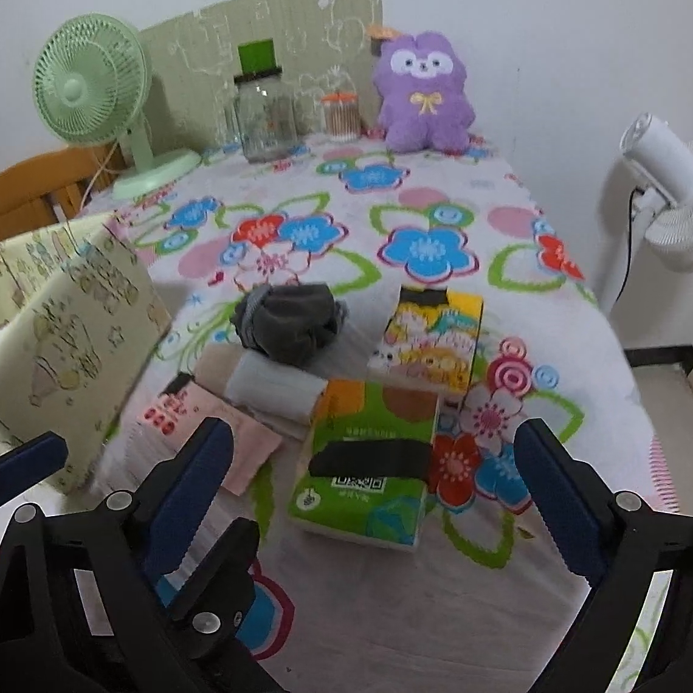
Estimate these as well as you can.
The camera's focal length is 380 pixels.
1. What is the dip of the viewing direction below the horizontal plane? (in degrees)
47
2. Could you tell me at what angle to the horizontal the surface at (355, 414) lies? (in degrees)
13
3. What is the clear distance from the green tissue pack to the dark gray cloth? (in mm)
34
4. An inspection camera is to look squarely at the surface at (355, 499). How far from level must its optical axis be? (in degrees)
79
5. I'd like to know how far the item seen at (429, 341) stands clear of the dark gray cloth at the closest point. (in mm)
34
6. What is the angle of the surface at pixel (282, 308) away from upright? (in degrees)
81
